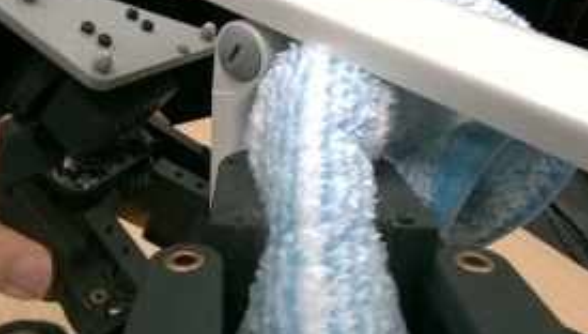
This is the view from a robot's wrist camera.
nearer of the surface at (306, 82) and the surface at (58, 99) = The surface at (306, 82).
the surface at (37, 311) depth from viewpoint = 365 millimeters.
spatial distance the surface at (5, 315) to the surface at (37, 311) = 24 millimeters.
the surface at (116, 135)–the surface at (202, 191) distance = 49 millimeters.
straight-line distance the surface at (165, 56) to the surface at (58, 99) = 38 millimeters.
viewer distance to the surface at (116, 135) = 169 millimeters.
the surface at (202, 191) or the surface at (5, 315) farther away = The surface at (5, 315).
